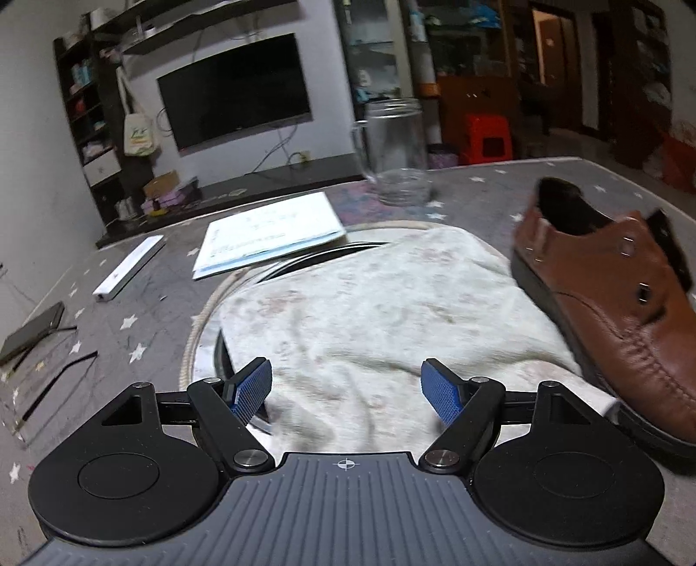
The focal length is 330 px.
The depth of the shoe at (x=609, y=301) is 140 millimeters.
The z-distance from the camera to the spot at pixel (x=262, y=109) is 1905 millimeters.
The distance from the camera to the spot at pixel (x=492, y=277) comes out to 259 millimeters.
The spot at pixel (x=157, y=124) is at a depth of 1824 millimeters.
From the viewpoint of this photo, the spot at pixel (x=242, y=74) is 1734 millimeters away.
The segment joining the spot at pixel (x=492, y=277) and the shoe at (x=609, y=301) has a length of 123 millimeters.
In this image, the depth of the spot at pixel (x=155, y=108) is roughly 1751 millimeters.
As for the spot at pixel (x=179, y=511) and the spot at pixel (x=493, y=350), the farther away is the spot at pixel (x=493, y=350).
